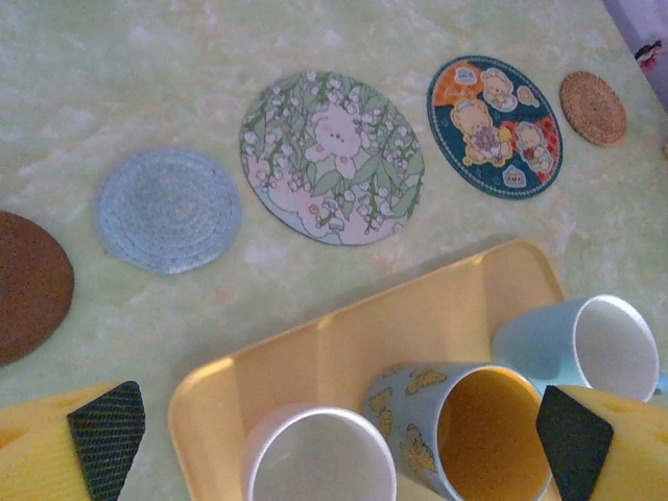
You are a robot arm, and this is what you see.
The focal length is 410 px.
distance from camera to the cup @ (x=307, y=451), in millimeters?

approximately 304 mm

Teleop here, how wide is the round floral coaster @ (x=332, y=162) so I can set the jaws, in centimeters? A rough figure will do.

approximately 18 cm

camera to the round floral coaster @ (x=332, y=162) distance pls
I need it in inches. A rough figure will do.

approximately 15 in

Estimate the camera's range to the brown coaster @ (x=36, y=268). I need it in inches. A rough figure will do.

approximately 11 in

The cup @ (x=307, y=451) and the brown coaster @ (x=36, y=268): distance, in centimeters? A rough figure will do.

approximately 23 cm

